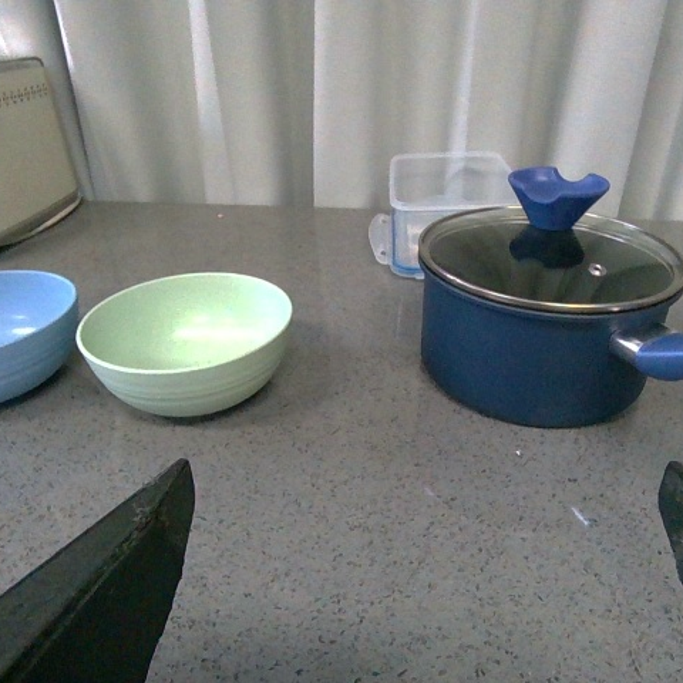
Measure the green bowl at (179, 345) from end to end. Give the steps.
Physical size ≈ 12.3 cm
Endpoints: (77, 345), (285, 345)
Size in pixels = 285 - 77 = 208 px
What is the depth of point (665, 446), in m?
0.340
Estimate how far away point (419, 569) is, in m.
0.264
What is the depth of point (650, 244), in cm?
36.9
